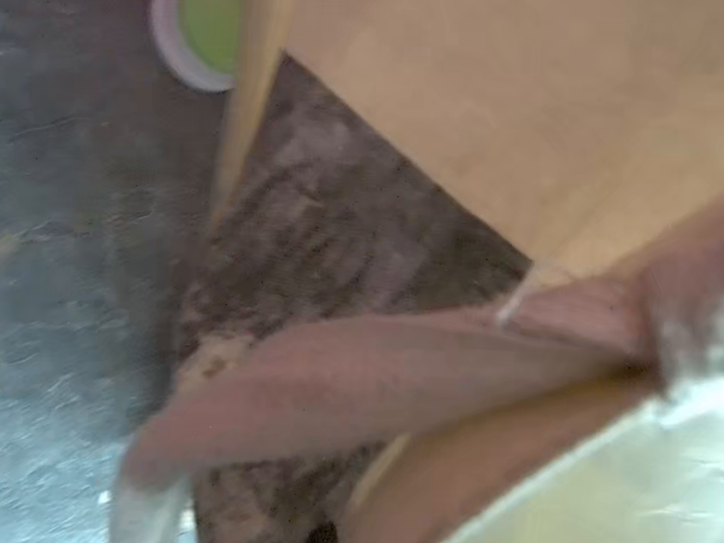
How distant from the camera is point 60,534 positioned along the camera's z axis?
0.35 meters

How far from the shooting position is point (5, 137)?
32.8 centimetres

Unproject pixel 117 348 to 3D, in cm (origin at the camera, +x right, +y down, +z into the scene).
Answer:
(-16.1, 4.6, 37.8)

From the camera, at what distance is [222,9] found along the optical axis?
394 mm

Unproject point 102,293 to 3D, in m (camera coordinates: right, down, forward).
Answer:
(-0.168, 0.012, 0.371)

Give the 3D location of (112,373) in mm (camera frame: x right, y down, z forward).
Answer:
(-163, 60, 376)

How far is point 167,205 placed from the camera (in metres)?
0.40

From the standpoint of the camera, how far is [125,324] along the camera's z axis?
381mm

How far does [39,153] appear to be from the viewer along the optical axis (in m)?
0.34

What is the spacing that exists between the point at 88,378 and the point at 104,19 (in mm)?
218

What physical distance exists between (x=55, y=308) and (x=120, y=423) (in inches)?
3.25

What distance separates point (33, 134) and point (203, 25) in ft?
0.42

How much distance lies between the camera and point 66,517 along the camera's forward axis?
0.36 metres

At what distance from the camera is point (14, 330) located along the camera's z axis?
334mm

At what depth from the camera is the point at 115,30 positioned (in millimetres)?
372
